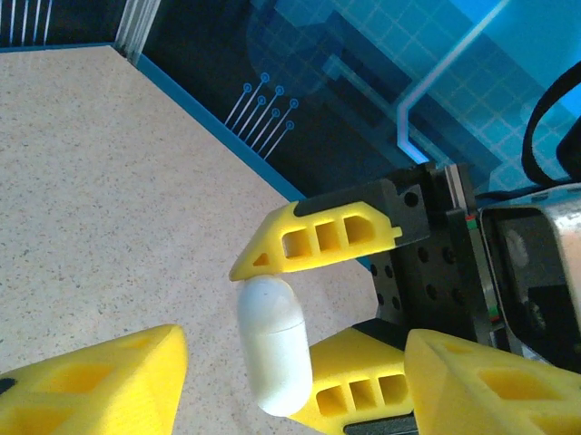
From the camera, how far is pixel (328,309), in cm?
About 56 centimeters.
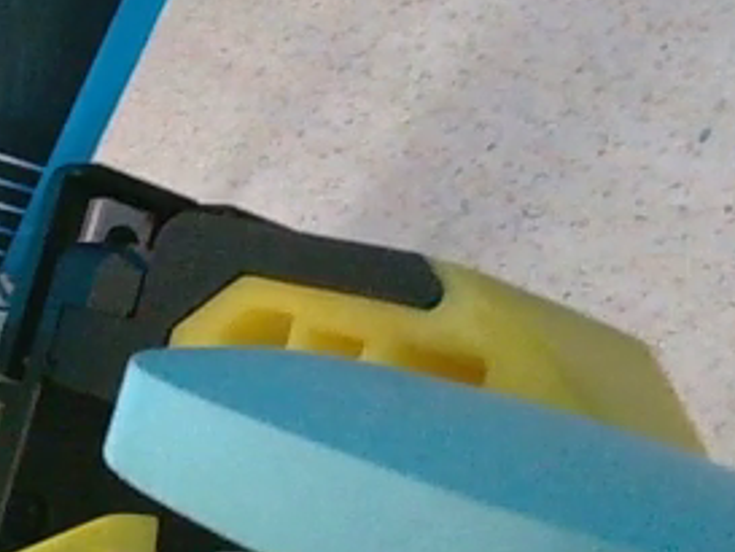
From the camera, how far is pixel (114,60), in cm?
About 73 centimeters.
